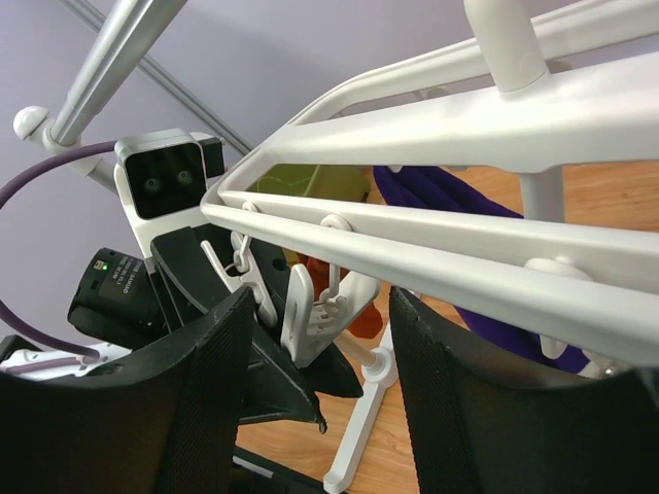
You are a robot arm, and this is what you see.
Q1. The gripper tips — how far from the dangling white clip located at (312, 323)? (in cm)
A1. 1.1 centimetres

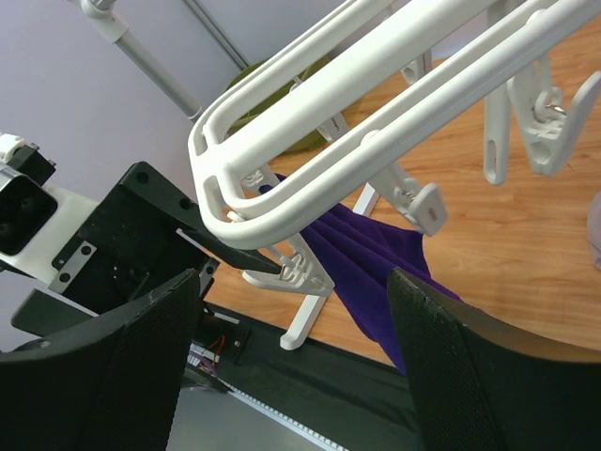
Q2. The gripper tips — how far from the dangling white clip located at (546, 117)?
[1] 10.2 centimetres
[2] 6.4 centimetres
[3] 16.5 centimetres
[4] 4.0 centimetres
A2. [3]

